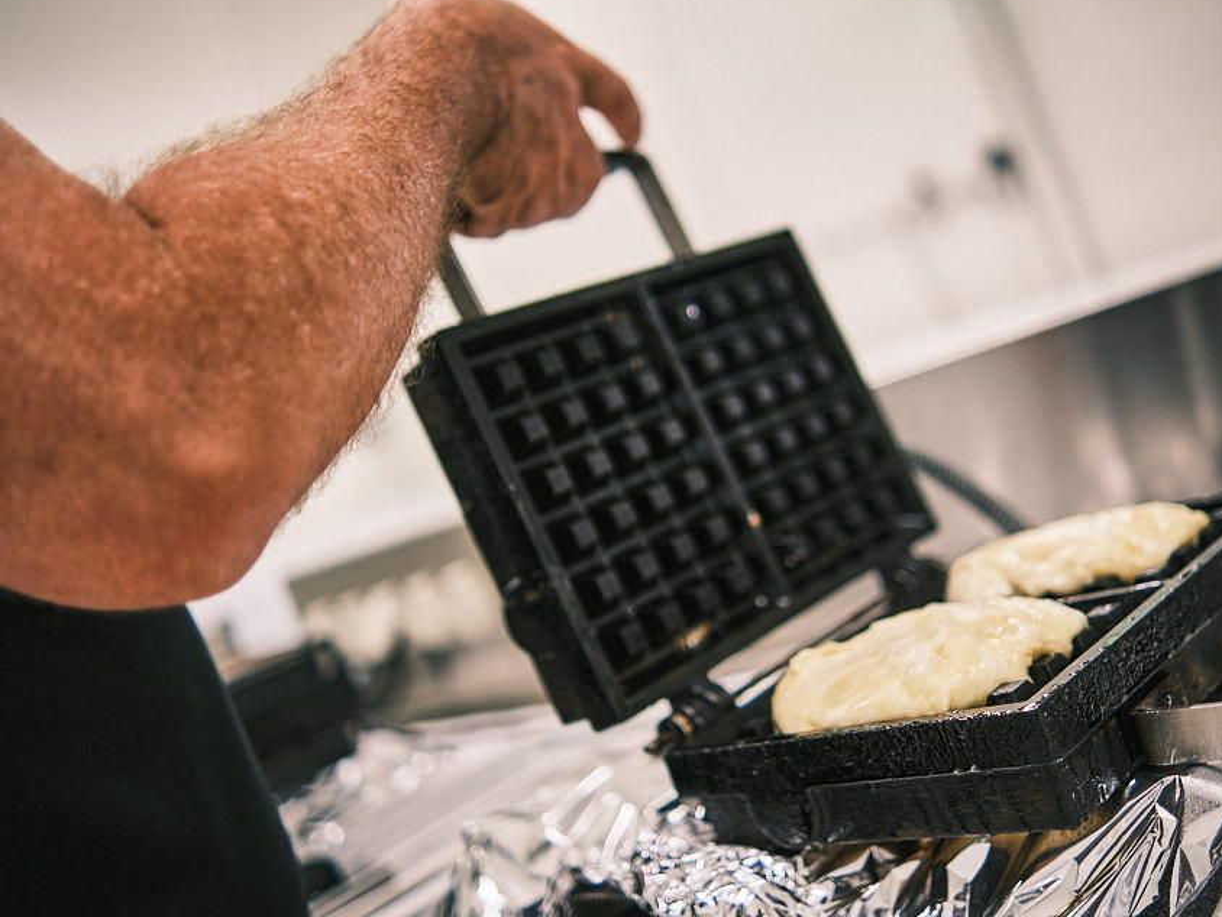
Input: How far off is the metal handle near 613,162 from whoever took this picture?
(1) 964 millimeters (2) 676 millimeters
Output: 2
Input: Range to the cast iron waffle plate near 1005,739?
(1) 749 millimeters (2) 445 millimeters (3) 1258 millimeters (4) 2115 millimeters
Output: 2
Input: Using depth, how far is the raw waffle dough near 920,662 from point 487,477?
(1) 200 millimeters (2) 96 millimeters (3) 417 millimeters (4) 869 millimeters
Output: 1
